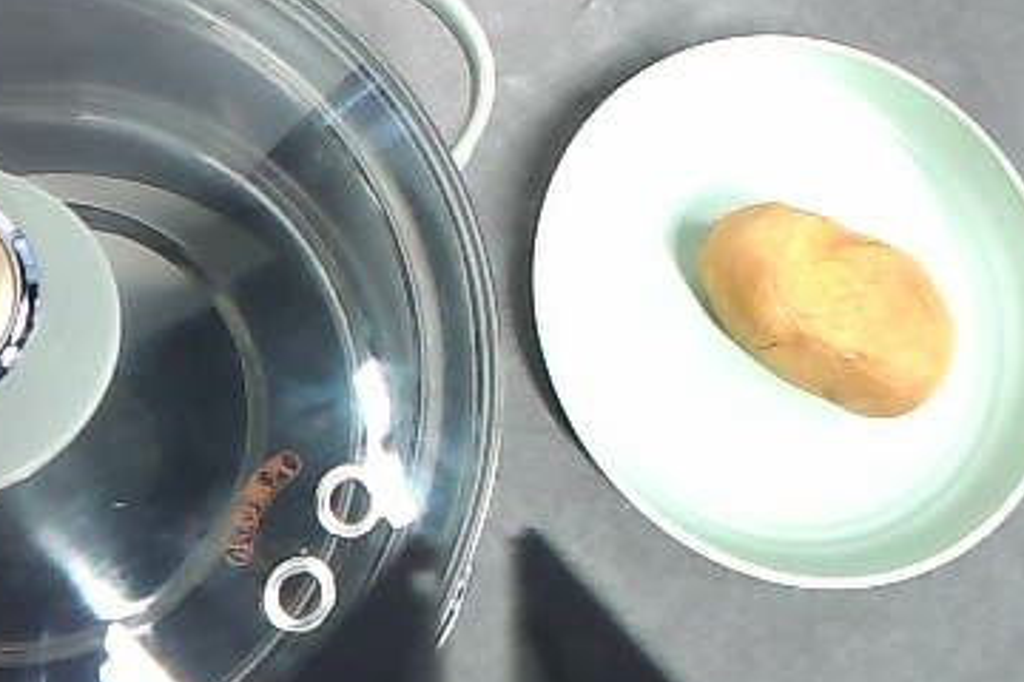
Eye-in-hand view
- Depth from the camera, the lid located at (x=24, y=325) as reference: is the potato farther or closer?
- Farther.
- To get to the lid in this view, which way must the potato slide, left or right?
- Left.
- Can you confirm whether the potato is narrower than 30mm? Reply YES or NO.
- NO.
